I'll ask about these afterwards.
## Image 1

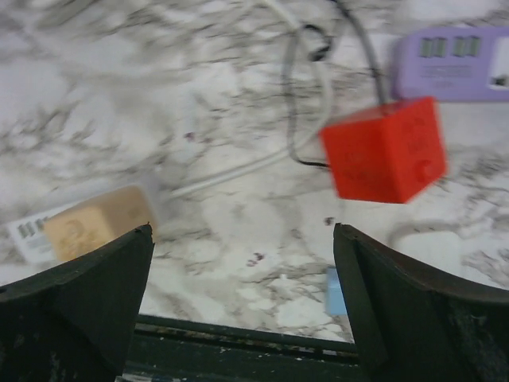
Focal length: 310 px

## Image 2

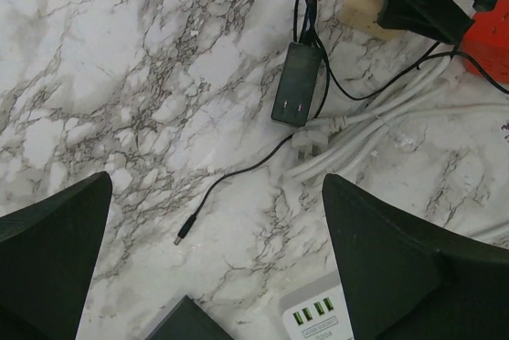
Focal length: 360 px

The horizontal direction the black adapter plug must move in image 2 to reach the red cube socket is right.
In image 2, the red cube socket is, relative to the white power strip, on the right.
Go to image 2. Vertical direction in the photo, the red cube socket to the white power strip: down.
